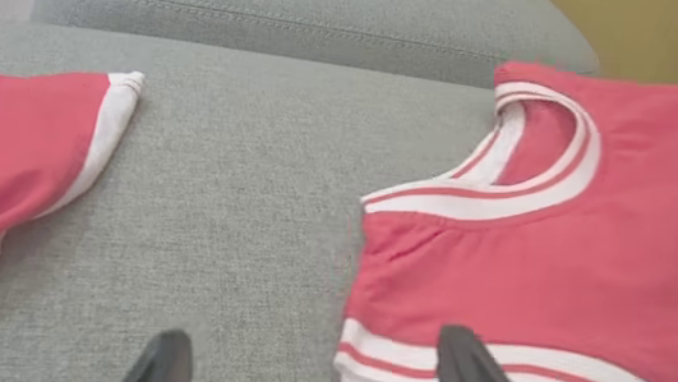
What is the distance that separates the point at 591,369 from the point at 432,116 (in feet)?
0.627

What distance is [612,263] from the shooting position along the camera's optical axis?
21.9 cm

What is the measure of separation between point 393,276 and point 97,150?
0.384ft

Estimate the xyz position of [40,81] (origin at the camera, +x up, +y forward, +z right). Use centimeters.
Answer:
(4.5, 26.3, -12.4)

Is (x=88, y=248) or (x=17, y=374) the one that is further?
(x=88, y=248)

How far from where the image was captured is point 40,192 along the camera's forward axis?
0.190m

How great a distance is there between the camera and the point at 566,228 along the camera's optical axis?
0.784 ft

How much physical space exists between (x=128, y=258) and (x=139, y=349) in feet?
0.126

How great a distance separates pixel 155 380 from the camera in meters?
0.084

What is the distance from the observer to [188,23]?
526 millimetres

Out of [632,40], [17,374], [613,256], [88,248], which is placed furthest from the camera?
[632,40]

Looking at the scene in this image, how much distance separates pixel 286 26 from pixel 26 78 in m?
0.305

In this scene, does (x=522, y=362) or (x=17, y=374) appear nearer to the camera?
(x=17, y=374)

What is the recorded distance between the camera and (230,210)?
0.235 metres

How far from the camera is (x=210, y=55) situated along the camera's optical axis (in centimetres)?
36.1

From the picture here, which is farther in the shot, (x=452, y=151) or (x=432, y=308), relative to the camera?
(x=452, y=151)

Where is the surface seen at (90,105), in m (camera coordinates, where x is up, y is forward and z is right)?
(0.033, 0.250, -0.098)

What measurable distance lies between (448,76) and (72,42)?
1.167 ft

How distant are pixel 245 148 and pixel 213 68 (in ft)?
0.303

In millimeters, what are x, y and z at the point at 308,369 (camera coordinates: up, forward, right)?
(-54, 183, -9)

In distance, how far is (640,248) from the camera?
221 mm

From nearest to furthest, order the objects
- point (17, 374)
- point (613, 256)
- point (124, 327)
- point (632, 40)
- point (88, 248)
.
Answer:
point (17, 374), point (124, 327), point (88, 248), point (613, 256), point (632, 40)

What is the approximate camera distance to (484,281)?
218 millimetres
